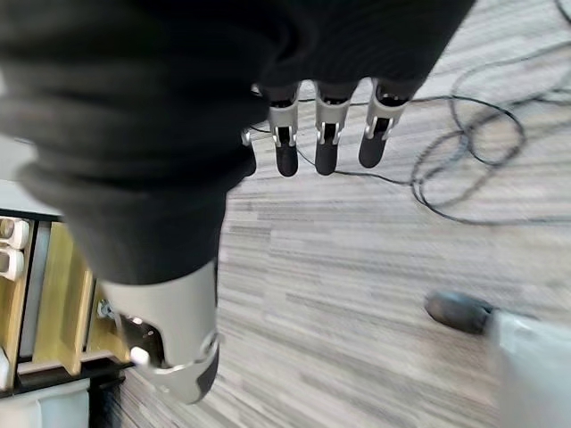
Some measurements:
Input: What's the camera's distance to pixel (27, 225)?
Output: Approx. 32.1 inches
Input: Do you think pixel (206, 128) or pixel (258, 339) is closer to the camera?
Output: Pixel (206, 128)
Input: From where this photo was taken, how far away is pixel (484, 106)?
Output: Approx. 20.8 inches
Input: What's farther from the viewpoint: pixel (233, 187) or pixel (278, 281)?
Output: Pixel (278, 281)
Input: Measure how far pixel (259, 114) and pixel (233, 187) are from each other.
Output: Approx. 0.7 inches
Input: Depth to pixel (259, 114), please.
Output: Approx. 2.5 inches
